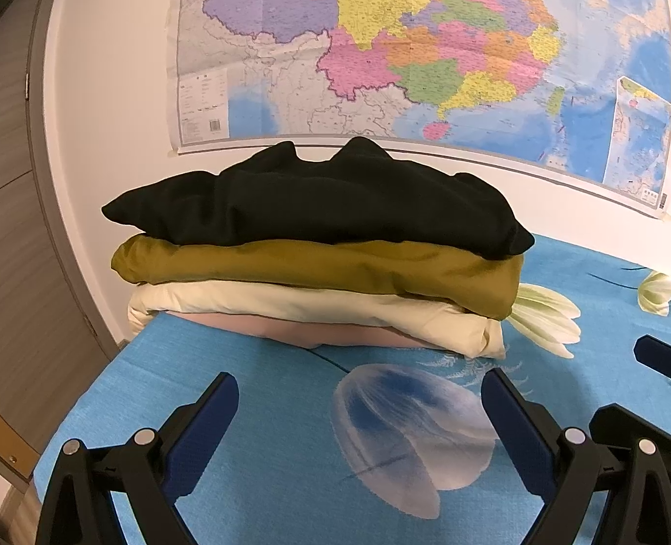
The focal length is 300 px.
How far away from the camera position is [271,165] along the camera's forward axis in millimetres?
361

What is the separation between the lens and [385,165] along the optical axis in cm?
25.1

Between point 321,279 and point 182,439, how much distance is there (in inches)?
6.88

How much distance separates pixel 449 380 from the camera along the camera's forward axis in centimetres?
23.7

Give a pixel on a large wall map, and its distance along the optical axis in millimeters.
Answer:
(406, 51), 329 millimeters

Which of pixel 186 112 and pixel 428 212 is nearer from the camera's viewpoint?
pixel 428 212

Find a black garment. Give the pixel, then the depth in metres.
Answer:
(318, 202), 0.234 metres

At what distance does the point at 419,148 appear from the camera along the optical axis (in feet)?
1.313

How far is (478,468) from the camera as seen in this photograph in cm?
16.4

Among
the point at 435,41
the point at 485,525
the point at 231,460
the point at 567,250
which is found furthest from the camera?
the point at 567,250

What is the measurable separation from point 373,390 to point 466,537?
14.1cm

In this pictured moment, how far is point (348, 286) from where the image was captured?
0.231m

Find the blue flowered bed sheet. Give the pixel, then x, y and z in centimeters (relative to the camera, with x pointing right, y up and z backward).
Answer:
(279, 490), at (-4.1, -14.4, -16.1)

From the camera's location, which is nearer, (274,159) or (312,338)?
(312,338)

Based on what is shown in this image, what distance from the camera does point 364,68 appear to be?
363 millimetres

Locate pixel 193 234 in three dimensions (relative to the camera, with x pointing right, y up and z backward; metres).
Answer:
(-0.136, 0.037, -0.265)

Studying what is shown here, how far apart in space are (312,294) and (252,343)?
0.291 ft

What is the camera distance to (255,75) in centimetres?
41.2

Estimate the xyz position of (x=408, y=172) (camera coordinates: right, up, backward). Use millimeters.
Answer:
(59, 84, -238)

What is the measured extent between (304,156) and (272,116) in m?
0.091
